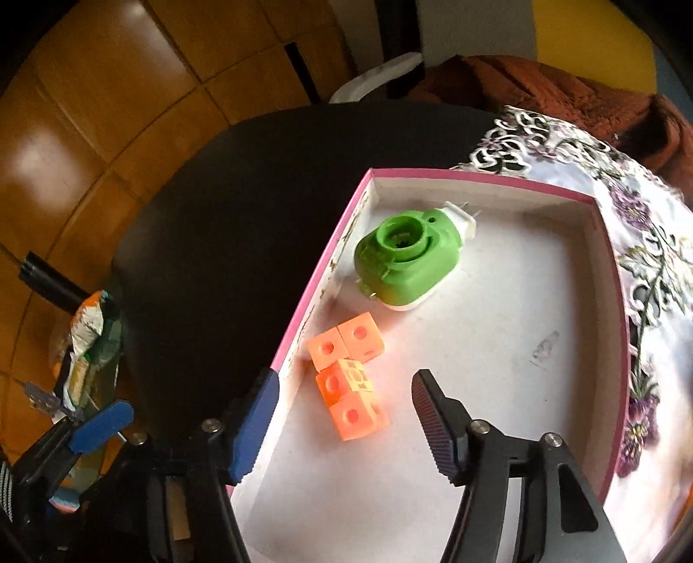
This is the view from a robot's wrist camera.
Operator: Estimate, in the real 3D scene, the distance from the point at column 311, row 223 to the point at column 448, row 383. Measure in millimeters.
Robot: 174
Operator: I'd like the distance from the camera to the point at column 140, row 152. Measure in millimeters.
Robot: 503
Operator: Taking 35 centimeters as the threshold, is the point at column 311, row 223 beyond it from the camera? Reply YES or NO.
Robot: NO
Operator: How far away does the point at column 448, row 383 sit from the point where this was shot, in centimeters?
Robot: 13.4
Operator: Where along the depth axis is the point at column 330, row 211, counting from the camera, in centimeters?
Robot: 23.0
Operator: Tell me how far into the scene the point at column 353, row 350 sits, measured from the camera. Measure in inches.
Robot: 5.5
